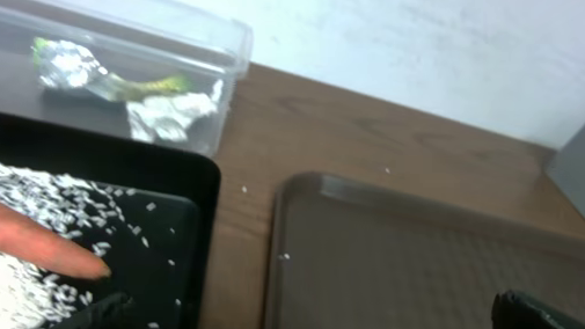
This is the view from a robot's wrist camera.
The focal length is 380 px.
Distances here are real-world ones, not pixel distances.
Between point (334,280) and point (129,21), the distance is 32.4 cm.
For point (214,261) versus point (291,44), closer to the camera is point (214,261).
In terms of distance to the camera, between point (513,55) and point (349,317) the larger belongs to point (513,55).
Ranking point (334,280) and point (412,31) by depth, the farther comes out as point (412,31).
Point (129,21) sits 39.3 cm from the camera.
